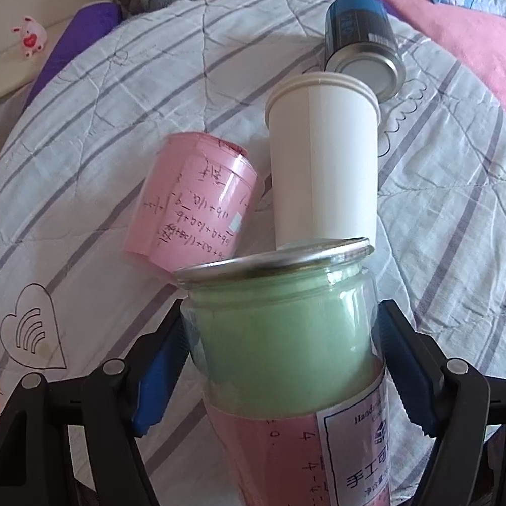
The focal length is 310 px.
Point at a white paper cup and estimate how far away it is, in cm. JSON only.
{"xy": [321, 165], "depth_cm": 15.0}
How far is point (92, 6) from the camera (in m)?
0.63
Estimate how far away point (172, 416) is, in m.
0.14
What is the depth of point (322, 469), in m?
0.07
